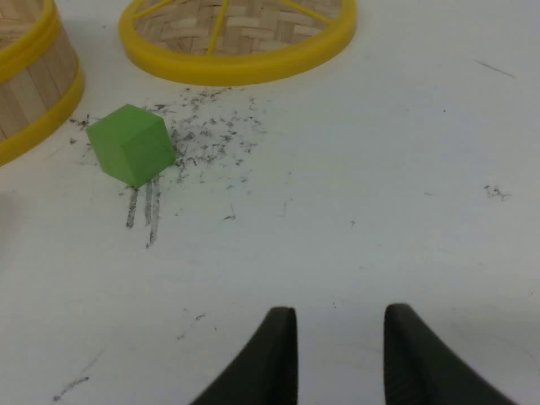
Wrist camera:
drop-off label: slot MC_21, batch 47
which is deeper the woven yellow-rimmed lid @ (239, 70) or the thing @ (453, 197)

woven yellow-rimmed lid

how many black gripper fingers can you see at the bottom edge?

Two fingers

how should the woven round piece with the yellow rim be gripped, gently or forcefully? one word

Gently

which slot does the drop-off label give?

Slot MC_21

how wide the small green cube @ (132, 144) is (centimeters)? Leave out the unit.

5.0

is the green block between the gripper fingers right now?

No, it's sitting on the white surface away from the fingers.

